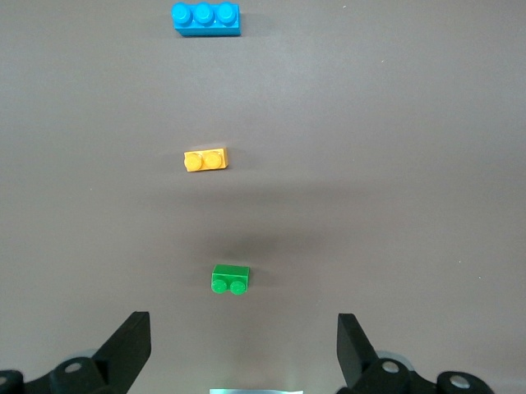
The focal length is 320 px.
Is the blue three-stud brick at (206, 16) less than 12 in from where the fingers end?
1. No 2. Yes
1.
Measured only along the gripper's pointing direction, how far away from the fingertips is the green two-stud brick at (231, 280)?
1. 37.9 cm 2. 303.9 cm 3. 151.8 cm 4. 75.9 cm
1.
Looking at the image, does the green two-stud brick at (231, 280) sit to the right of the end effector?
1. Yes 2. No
2.
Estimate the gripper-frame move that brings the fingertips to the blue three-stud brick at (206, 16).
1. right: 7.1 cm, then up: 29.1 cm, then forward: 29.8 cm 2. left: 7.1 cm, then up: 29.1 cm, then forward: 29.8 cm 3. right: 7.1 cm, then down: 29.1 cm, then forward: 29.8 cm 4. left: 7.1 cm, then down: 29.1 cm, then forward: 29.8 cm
2.
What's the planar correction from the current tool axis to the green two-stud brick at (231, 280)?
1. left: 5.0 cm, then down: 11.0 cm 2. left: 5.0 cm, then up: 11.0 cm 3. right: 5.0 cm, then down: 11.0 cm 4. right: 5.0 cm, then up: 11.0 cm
1.
